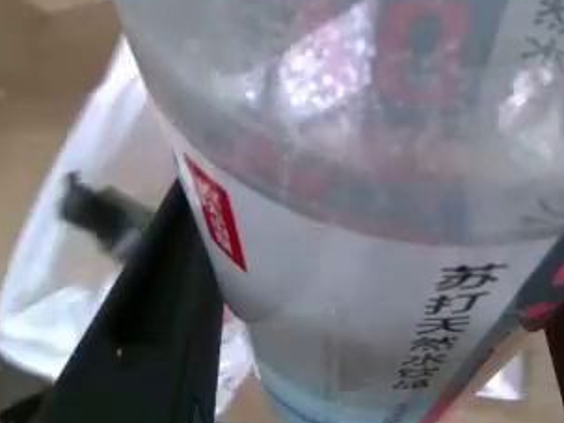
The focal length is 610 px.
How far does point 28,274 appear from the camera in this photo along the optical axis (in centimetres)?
49.9

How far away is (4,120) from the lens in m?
0.89

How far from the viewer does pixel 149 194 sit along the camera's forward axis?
48.7 cm

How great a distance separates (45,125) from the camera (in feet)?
2.71

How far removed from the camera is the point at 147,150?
492mm

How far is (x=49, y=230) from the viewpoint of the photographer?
49.7 centimetres

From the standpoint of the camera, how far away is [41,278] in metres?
0.51
